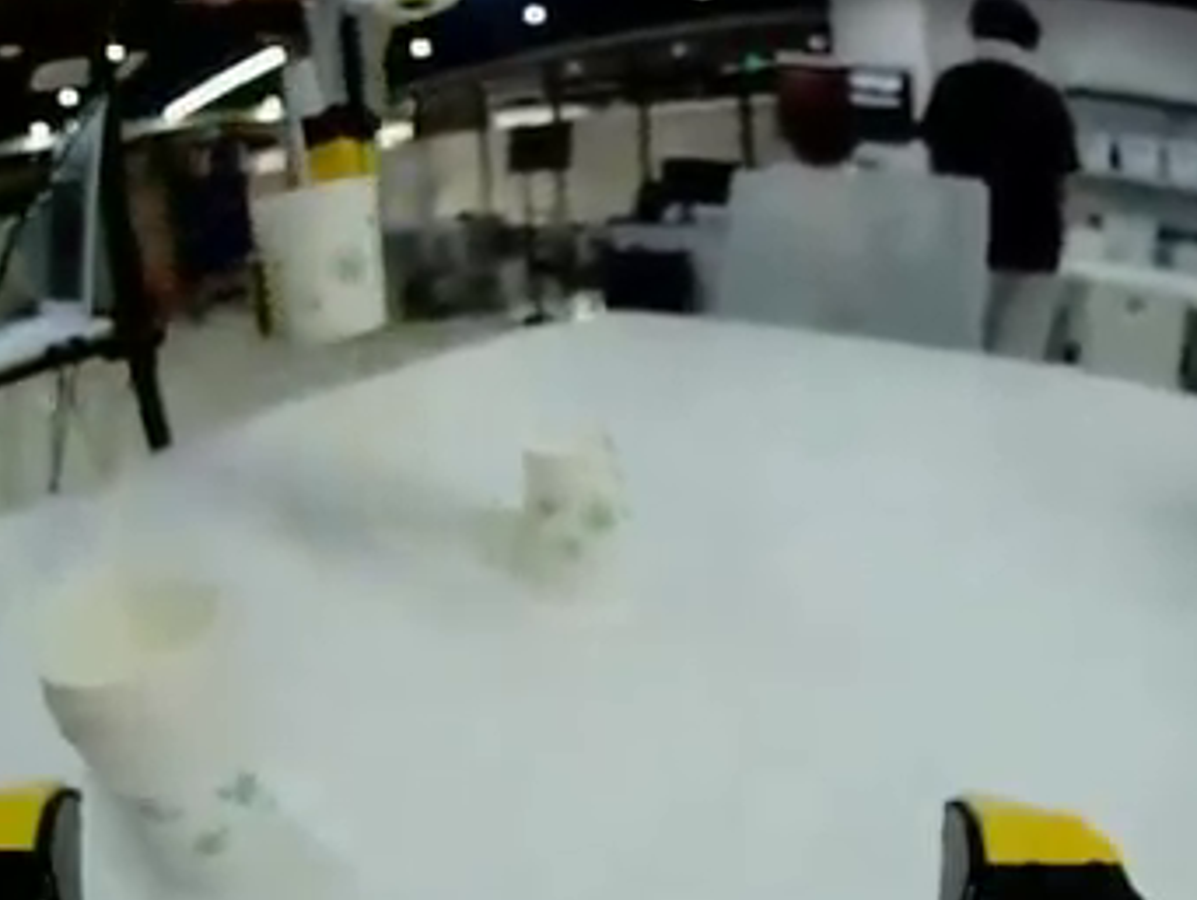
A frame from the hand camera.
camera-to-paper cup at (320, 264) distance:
14.2 inches.
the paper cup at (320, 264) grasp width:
2.3 inches.
